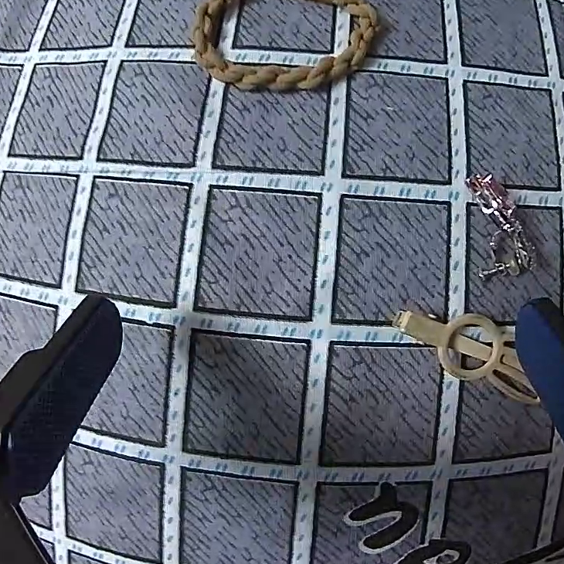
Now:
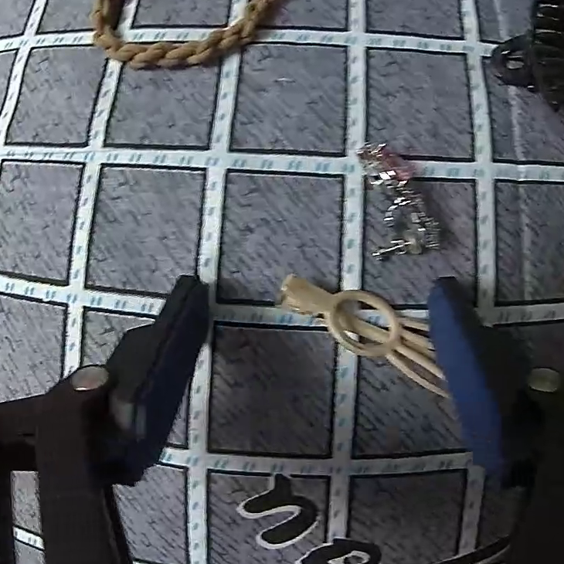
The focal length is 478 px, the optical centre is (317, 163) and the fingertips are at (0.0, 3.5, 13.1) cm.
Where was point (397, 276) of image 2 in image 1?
[496, 295]
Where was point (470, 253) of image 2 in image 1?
[557, 274]
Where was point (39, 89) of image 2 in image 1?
[134, 104]
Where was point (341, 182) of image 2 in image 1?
[448, 209]
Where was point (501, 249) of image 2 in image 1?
out of view
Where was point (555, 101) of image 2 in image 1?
out of view
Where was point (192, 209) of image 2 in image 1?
[308, 233]
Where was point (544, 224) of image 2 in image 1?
out of view
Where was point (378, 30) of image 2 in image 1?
[473, 64]
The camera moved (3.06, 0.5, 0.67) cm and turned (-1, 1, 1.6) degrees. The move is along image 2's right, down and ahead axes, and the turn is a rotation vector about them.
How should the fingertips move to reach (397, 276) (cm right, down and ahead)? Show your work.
In image 1: (496, 295)
Lens distortion: too large to triangulate
Estimated depth ≈ 12.8 cm
Right of the camera = (x - centre x) * depth / focal length = (397 - 317) * 12.8 / 478 = 2.1 cm
Down from the camera = (y - centre y) * depth / focal length = (276 - 163) * 12.8 / 478 = 3.0 cm
Offset = (right, down, depth) - fingertips = (2.1, 3.0, 12.8) - (0.0, 3.5, 13.1) = (2.1, -0.5, -0.3) cm
Between the fingers? maybe
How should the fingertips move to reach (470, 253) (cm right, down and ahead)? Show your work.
In image 1: (557, 274)
Lens distortion: too large to triangulate
Estimated depth ≈ 13.0 cm
Right of the camera ≈ 4.4 cm
Down from the camera ≈ 2.6 cm
Offset = (right, down, depth) - fingertips = (4.4, 2.6, 13.0) - (0.0, 3.5, 13.1) = (4.4, -0.9, -0.1) cm
Between the fingers? maybe
